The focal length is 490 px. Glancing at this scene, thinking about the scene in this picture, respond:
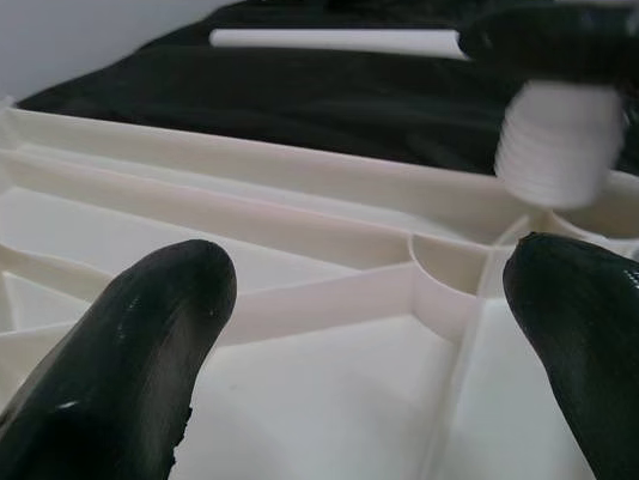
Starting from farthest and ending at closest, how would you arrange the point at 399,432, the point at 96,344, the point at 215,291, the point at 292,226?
the point at 292,226 > the point at 399,432 > the point at 215,291 > the point at 96,344

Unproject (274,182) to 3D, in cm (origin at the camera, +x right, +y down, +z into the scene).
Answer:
(-2.5, -3.2, 26.9)

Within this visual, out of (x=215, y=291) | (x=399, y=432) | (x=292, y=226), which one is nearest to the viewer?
(x=215, y=291)

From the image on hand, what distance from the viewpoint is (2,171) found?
315 mm

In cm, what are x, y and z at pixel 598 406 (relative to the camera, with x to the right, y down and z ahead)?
(4.2, 2.5, 7.3)

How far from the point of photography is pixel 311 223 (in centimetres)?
22.5

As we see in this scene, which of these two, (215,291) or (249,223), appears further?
(249,223)

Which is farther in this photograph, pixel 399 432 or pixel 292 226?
pixel 292 226

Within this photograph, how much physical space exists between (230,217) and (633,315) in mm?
202

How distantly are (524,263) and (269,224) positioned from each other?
15.8 cm

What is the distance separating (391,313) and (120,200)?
17.1 cm

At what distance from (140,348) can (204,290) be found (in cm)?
2.2

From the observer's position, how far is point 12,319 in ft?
0.733

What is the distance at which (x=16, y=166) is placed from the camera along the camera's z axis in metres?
0.311

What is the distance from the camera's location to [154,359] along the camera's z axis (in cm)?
6.8

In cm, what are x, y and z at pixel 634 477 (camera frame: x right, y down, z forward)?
(4.3, 3.2, 6.5)

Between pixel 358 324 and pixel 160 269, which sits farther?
pixel 358 324

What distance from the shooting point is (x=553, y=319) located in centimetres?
8.4

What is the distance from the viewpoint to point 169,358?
0.073m

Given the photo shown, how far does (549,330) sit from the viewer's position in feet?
0.281

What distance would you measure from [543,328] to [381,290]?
110 mm

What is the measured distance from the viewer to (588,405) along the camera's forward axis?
7.5 centimetres
